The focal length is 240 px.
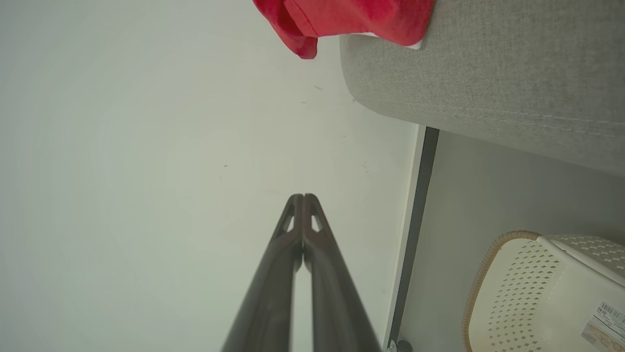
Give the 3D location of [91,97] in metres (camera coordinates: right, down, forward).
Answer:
(-0.498, -0.217, 0.507)

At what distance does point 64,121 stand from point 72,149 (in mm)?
67

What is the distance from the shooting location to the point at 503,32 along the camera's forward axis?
127 millimetres

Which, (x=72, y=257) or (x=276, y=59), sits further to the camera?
(x=72, y=257)

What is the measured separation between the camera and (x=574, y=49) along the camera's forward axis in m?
0.098

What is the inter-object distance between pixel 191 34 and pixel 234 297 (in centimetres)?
76.7

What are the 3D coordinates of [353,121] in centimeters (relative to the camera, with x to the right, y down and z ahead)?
(10.0, -19.1, 61.6)

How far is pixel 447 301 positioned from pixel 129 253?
3.114 ft

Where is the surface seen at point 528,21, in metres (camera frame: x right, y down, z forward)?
(0.106, -0.087, 0.113)

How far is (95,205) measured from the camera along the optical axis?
608 mm

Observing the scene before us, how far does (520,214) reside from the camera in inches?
18.41

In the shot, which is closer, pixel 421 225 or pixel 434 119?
pixel 434 119

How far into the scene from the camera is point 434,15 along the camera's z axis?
172mm

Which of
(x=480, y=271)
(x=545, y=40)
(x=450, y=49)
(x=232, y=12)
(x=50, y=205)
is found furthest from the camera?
(x=50, y=205)

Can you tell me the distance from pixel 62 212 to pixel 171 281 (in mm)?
348

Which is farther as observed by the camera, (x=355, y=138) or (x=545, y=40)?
(x=355, y=138)

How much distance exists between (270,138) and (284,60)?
0.180m

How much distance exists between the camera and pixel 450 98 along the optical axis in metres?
0.196

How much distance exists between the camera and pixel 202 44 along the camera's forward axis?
1.651 feet

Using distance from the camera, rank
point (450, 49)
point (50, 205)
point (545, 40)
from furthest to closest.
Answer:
point (50, 205), point (450, 49), point (545, 40)

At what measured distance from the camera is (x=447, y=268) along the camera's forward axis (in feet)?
2.276

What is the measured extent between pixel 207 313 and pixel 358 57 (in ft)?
2.950

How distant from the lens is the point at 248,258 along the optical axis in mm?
757
